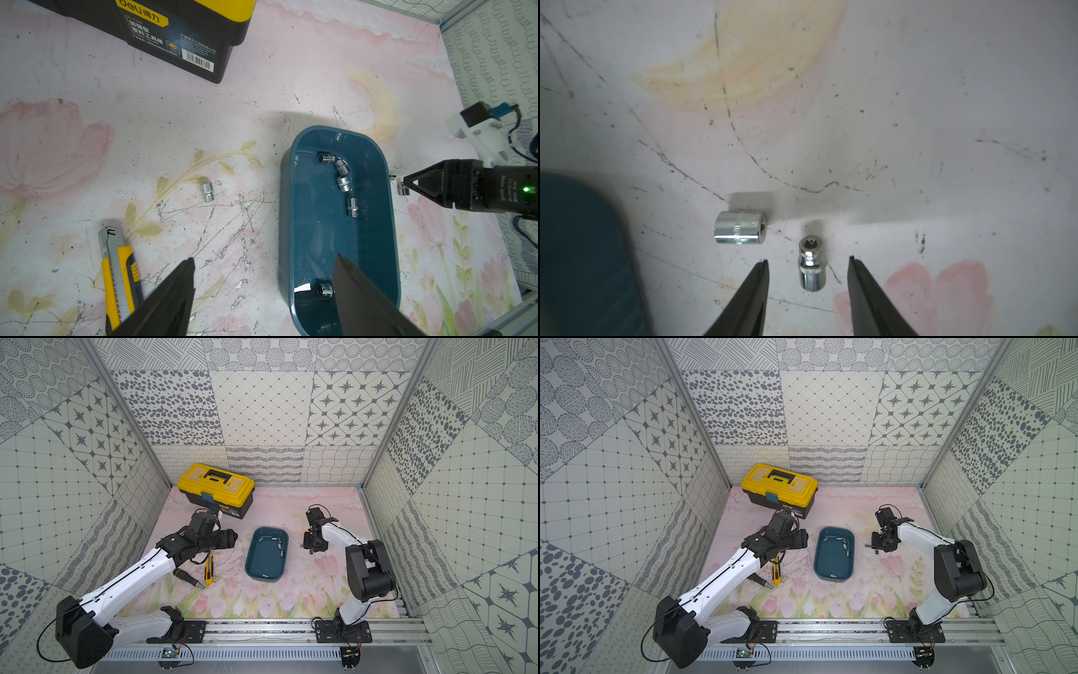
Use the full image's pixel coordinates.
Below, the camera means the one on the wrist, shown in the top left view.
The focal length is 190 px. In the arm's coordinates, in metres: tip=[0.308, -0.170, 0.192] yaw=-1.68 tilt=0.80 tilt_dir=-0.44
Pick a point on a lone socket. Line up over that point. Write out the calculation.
Lone socket: pixel (324, 290)
Going straight down, the gripper lands at: (224, 239)
Error right in the picture ≈ 0.141 m
Error up in the picture ≈ -0.066 m
Picture right, in the arm's axes = (cos(yaw), sin(yaw)) = (cos(-1.68), sin(-1.68)) = (-0.109, -0.994)
Picture up, in the arm's axes = (-sin(yaw), cos(yaw)) = (0.994, -0.109)
Move = error right × picture right + error up × picture up = 0.141 × (-0.109, -0.994) + (-0.066) × (0.994, -0.109) = (-0.081, -0.133) m
Target = tip + move = (0.308, -0.170) + (-0.081, -0.133) = (0.227, -0.303) m
Distance to move = √((-0.081)² + (-0.133)²) = 0.156 m
Lined up to begin with (within 0.02 m)? 0.156 ≥ 0.02, so no
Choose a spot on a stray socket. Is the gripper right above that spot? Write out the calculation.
Stray socket: pixel (206, 192)
Going straight down, the gripper lands at: (224, 239)
Error right in the picture ≈ -0.027 m
Error up in the picture ≈ 0.057 m
Picture right, in the arm's axes = (cos(yaw), sin(yaw)) = (cos(-1.68), sin(-1.68)) = (-0.109, -0.994)
Picture up, in the arm's axes = (-sin(yaw), cos(yaw)) = (0.994, -0.109)
Move = error right × picture right + error up × picture up = -0.027 × (-0.109, -0.994) + 0.057 × (0.994, -0.109) = (0.060, 0.021) m
Target = tip + move = (0.308, -0.170) + (0.060, 0.021) = (0.368, -0.149) m
Distance to move = √(0.060² + 0.021²) = 0.064 m
Lined up (within 0.02 m)? 0.064 ≥ 0.02, so no
